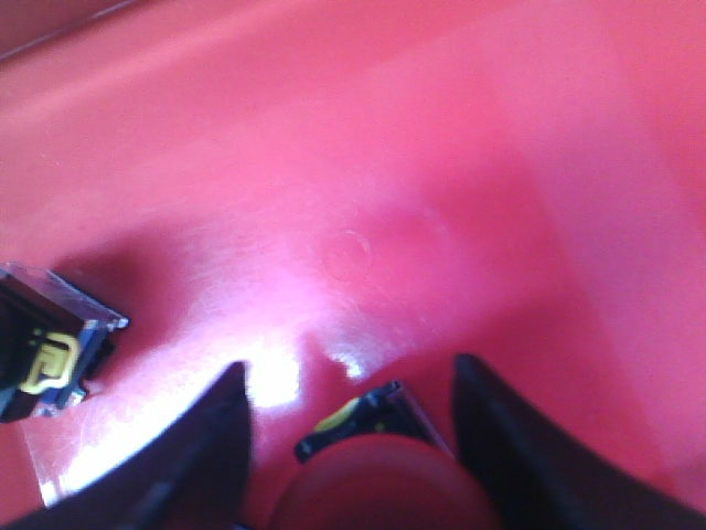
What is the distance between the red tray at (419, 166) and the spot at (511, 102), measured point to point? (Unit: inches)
1.3 inches.
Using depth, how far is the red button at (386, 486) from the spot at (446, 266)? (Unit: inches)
3.8 inches.
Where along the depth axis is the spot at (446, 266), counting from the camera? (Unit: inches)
6.4 inches.
